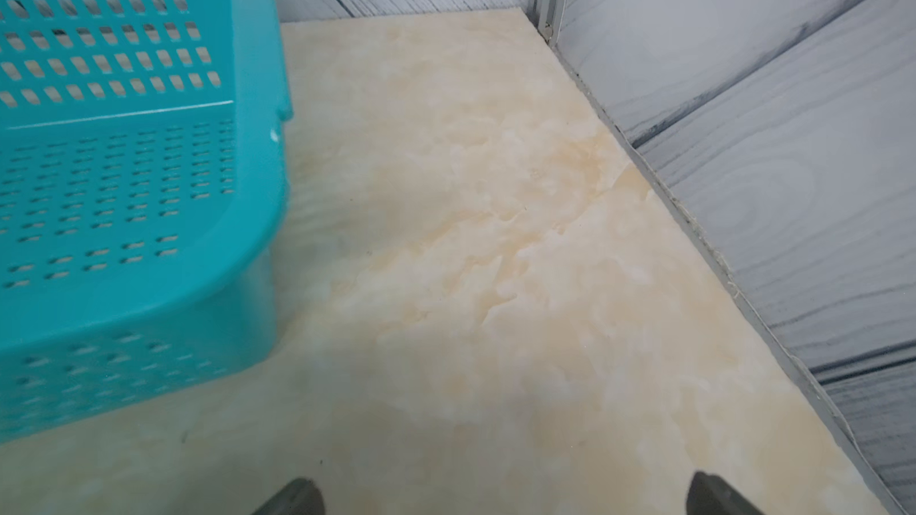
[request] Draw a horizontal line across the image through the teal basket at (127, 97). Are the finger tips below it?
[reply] Yes
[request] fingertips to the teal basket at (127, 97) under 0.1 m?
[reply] No
